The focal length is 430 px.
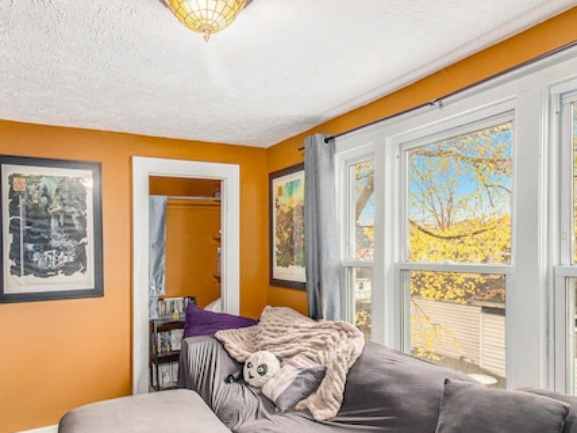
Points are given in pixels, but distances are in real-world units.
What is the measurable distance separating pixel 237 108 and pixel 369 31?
1.25 m

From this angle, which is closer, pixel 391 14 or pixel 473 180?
pixel 391 14

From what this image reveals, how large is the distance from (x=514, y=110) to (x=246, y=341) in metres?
2.20

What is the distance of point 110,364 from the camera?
3.35 metres

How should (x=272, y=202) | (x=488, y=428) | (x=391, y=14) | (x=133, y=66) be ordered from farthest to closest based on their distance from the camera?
(x=272, y=202)
(x=133, y=66)
(x=391, y=14)
(x=488, y=428)

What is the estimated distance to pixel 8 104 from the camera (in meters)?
2.77

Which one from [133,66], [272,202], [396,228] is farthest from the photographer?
[272,202]

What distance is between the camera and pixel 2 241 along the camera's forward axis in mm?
2986

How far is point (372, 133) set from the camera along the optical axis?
9.62 feet

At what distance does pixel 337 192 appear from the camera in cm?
331

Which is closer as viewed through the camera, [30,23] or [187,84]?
[30,23]

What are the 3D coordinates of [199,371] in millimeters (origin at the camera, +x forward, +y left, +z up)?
(2858, 620, -1072)

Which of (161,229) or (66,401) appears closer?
(66,401)

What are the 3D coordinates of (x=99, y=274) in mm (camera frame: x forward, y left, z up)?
(3324, 1533, -466)

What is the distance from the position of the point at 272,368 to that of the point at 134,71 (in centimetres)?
195

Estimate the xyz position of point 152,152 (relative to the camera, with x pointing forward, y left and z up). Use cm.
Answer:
(364, 118, 55)

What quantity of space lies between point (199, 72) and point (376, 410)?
6.65 ft

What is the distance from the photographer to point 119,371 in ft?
11.1

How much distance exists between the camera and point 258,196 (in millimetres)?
4175

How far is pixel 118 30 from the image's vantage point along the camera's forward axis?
189 centimetres

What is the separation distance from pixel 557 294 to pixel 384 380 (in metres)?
0.89

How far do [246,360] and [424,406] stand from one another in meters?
1.30

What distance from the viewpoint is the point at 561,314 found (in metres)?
1.91
